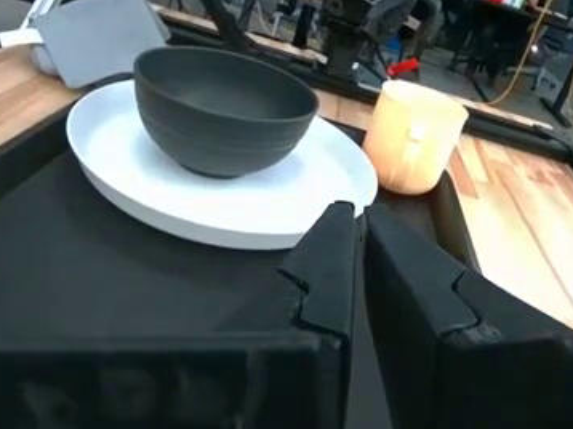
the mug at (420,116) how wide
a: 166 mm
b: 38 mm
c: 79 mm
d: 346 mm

c

